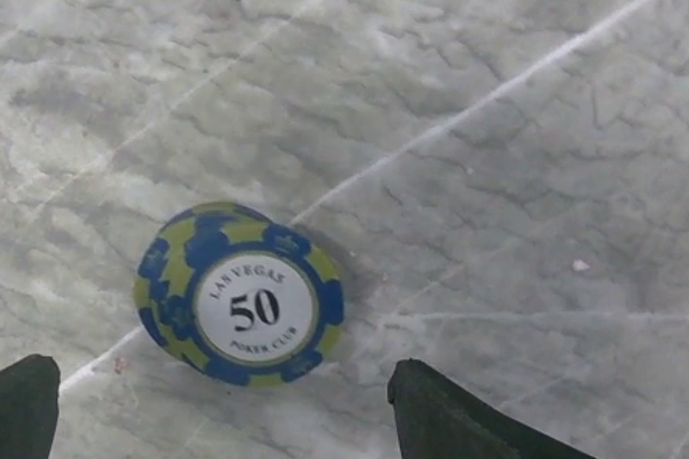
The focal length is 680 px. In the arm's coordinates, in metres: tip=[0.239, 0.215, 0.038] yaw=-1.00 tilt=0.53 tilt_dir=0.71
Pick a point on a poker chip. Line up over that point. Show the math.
Poker chip: pixel (237, 282)
Going straight down, the gripper lands at: (225, 355)
Gap right in the image ~ 0.002 m
Gap up in the image ~ 0.019 m
Image right, in the arm's axes = (cos(yaw), sin(yaw)) = (cos(-1.00), sin(-1.00)) = (0.540, -0.841)
Image up, in the arm's axes = (-sin(yaw), cos(yaw)) = (0.841, 0.540)
Move = gap right * image right + gap up * image up = 0.002 * (0.540, -0.841) + 0.019 * (0.841, 0.540) = (0.017, 0.009) m
Target = tip + move = (0.239, 0.215) + (0.017, 0.009) = (0.256, 0.224) m
Length of the move = sqrt(0.017**2 + 0.009**2) = 0.019 m
Lined up already (within 0.02 m)? 0.019 < 0.02, so yes
